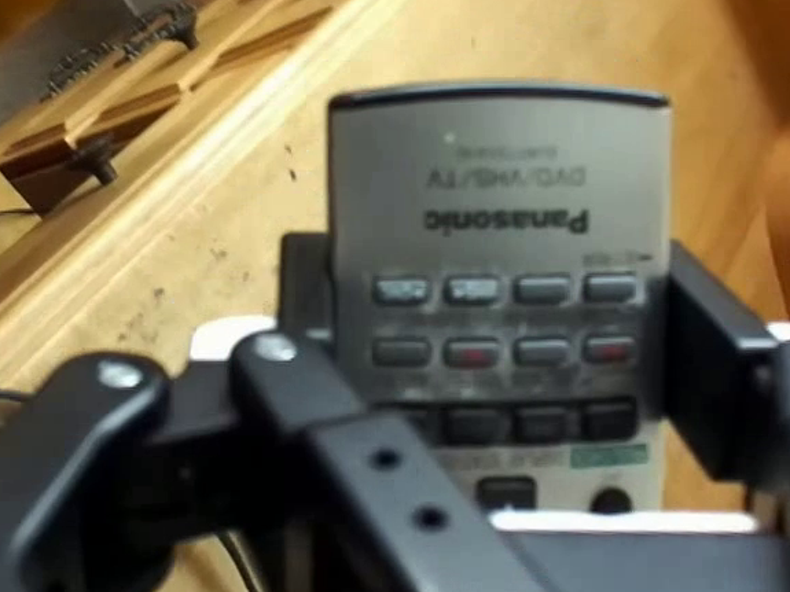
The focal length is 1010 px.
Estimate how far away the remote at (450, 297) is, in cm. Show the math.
True span ≈ 4.8 cm
Opposite edges: (333, 297), (662, 297)
Apparent span = 662 − 333 = 329 px
Depth = focal length × true span / apparent span = 1010 × 4.8 / 329 = 14.7 cm
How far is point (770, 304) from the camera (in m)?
0.70
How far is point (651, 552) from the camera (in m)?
0.09
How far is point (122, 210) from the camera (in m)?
0.39
